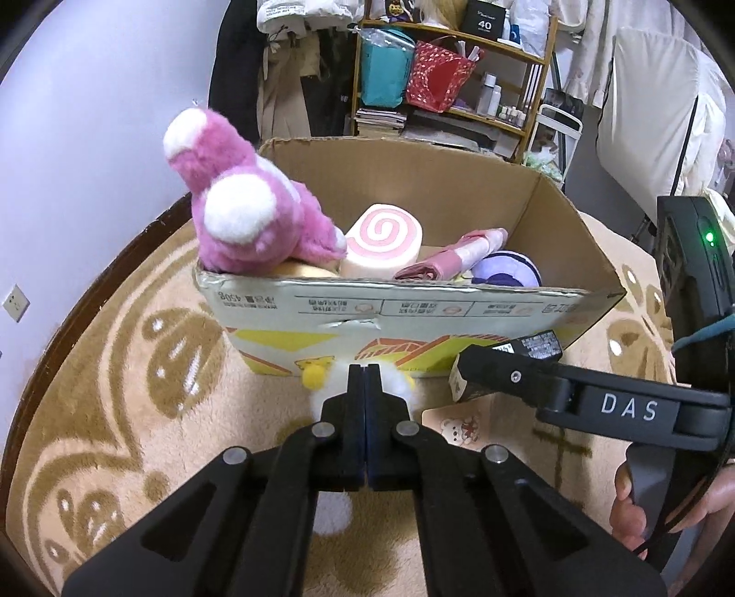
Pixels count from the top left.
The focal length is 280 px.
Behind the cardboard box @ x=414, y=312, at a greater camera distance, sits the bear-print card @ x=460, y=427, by four centimetres.
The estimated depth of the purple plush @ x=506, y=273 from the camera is nineteen centimetres.
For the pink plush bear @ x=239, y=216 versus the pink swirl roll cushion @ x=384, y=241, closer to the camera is the pink plush bear.
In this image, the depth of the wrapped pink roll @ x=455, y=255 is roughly eighteen centimetres.
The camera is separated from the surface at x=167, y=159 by seven centimetres.
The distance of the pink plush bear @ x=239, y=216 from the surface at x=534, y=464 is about twenty-four centimetres.
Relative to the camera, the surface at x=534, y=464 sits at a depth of sixteen centimetres.
